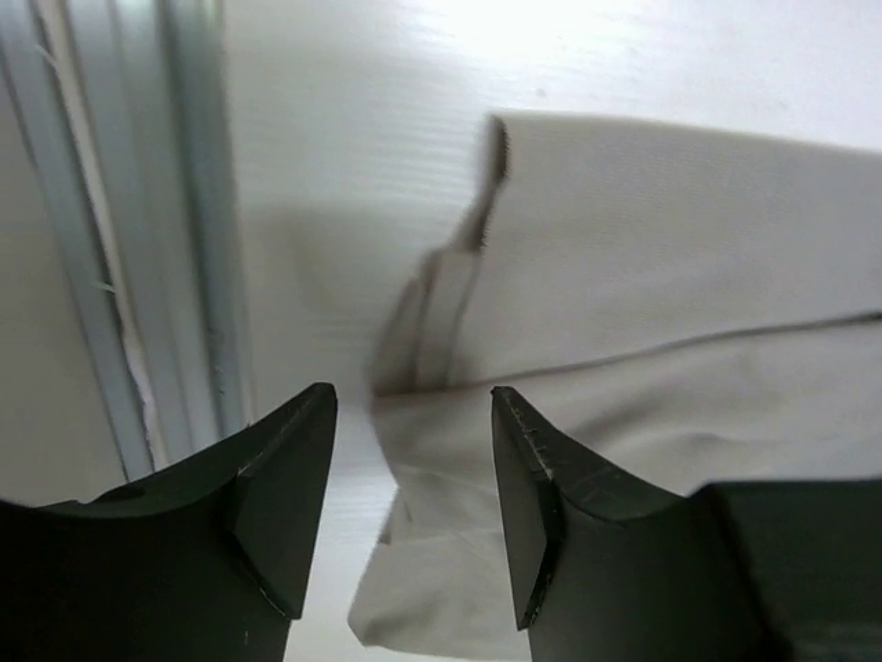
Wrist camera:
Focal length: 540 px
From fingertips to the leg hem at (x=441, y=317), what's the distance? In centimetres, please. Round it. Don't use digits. Three centimetres
